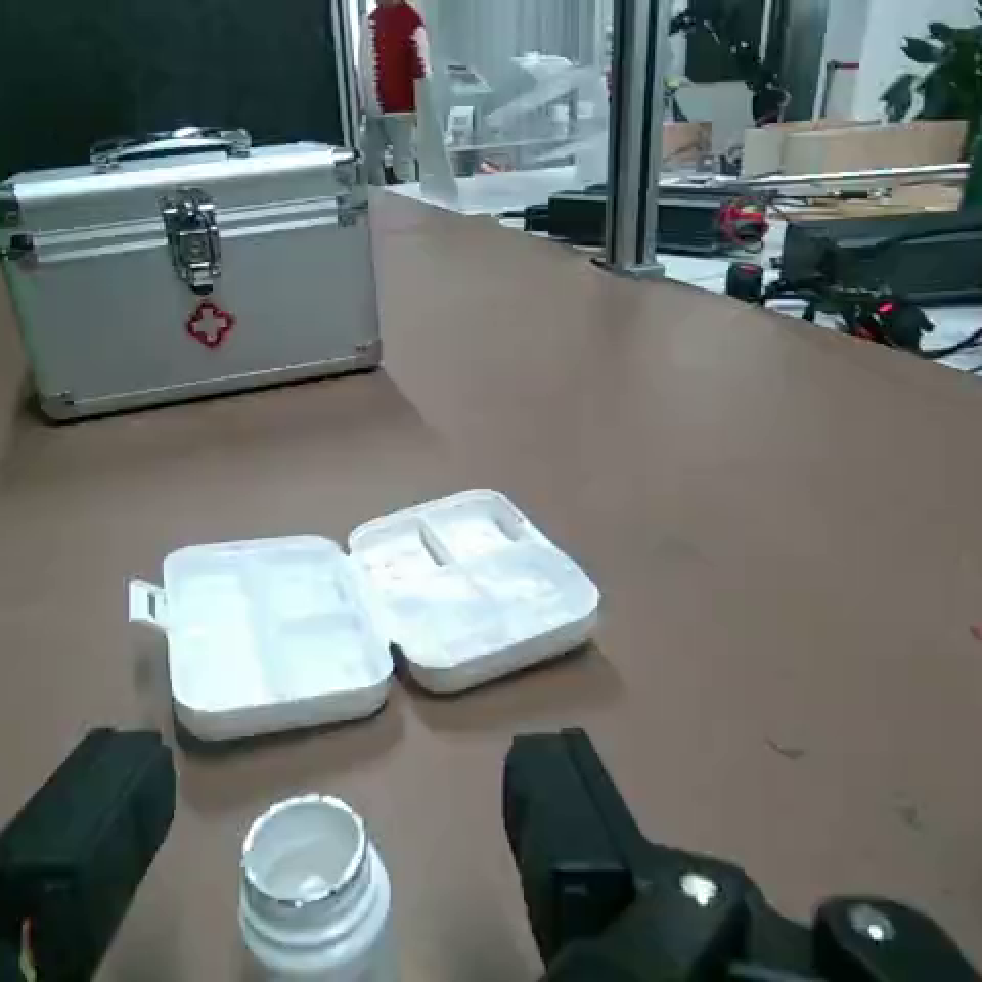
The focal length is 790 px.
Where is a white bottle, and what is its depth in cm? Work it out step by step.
Position in the image: (314, 890)
Edge pixels: (242, 887), (389, 887)
Size in the image = 389 - 242 = 147 px
True size ~ 3.1 cm
Distance = focal length * true size / size in the image = 790 * 3.1 / 147 = 16.7 cm
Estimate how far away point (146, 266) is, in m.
0.521
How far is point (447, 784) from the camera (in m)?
0.244
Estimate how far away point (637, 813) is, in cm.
22.9
